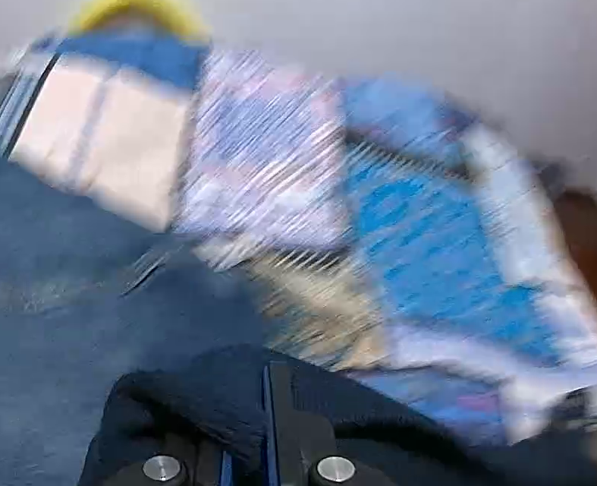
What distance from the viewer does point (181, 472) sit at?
0.074 meters

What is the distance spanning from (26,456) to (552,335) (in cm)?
49.2

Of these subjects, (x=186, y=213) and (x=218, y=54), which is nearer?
(x=186, y=213)

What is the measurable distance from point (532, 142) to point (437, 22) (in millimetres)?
711

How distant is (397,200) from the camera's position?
1.631ft

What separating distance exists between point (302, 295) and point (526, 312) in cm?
27.1

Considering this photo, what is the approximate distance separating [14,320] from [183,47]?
45.2 centimetres

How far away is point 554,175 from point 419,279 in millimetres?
1275

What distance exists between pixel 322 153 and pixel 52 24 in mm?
971

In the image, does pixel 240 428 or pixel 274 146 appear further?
pixel 274 146

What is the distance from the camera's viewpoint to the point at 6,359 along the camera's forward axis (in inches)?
5.95

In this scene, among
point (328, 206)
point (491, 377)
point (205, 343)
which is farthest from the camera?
point (328, 206)

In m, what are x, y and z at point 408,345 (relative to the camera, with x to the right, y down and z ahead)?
(0.078, 0.071, 0.317)

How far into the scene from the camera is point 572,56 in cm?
140.4

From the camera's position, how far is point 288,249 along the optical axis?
1.356 ft

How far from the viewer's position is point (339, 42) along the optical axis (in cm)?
125.5

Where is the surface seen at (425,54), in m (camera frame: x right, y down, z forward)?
(0.404, -0.583, 1.328)

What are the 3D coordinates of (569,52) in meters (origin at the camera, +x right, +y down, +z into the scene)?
(1.001, -0.692, 1.389)

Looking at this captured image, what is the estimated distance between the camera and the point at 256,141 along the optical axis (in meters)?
0.479

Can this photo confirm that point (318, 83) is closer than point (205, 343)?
No

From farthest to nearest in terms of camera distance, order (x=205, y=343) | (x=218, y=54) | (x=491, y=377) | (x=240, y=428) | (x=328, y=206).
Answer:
1. (x=218, y=54)
2. (x=328, y=206)
3. (x=491, y=377)
4. (x=205, y=343)
5. (x=240, y=428)

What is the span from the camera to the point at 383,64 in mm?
1334

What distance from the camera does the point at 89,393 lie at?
158 millimetres
